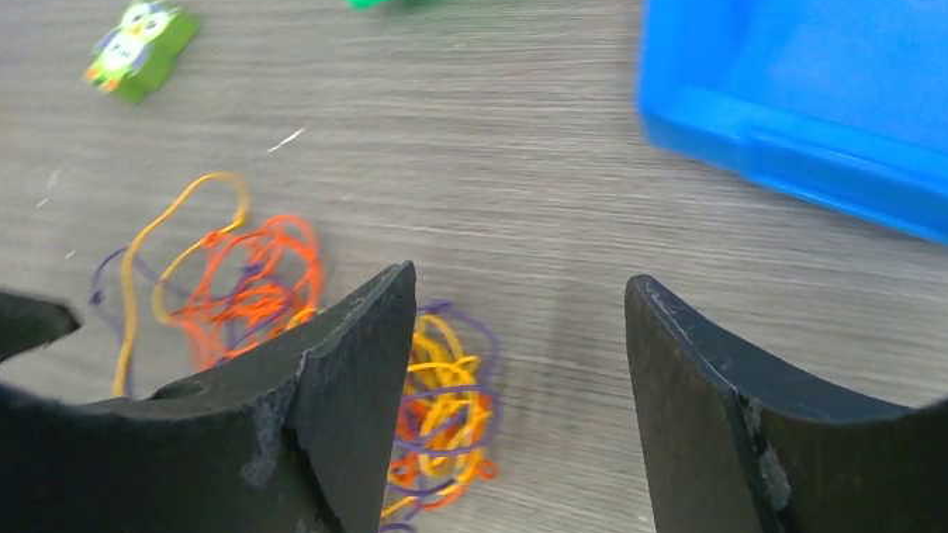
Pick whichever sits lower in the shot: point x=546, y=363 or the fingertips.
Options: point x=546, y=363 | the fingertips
point x=546, y=363
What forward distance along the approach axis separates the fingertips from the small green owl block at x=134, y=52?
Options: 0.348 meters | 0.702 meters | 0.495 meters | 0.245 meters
0.245 meters
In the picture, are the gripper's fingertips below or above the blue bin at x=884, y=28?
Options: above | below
below
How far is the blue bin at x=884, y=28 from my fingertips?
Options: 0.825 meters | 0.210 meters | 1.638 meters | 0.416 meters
0.210 meters
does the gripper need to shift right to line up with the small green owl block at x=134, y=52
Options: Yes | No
No
